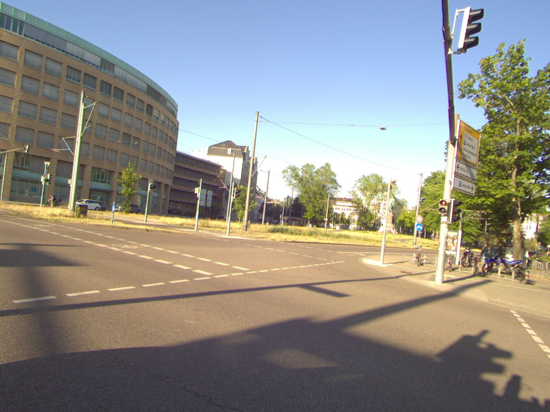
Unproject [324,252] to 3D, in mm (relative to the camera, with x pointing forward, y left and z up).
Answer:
(21362, -3060, -2797)

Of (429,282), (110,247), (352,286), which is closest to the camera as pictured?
(352,286)

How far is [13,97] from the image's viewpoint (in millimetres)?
45614

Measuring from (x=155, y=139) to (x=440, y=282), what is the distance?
66.7m

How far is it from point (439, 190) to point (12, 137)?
238ft

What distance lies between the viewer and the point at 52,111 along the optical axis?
49.6m

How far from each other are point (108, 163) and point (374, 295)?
59.1m

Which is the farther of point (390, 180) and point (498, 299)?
point (390, 180)

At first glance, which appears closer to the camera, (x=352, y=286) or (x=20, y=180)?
(x=352, y=286)

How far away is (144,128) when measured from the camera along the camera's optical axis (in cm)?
6612

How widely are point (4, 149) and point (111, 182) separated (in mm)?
16865

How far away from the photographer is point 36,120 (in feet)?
157

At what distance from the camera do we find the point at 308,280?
9593 mm

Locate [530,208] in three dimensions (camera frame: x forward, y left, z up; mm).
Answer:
(30375, -21845, -267)

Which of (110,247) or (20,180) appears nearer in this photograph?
(110,247)

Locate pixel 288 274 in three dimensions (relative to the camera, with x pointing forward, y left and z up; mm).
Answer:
(10127, -382, -1966)

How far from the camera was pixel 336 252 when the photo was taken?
2283 centimetres

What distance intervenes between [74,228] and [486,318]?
15358 millimetres

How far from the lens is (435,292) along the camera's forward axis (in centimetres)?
1130

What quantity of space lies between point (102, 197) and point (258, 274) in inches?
2254

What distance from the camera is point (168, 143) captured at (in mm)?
77252

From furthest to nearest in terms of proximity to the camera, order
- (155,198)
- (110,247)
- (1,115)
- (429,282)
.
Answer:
(155,198) > (1,115) > (429,282) > (110,247)

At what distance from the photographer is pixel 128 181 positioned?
3537cm
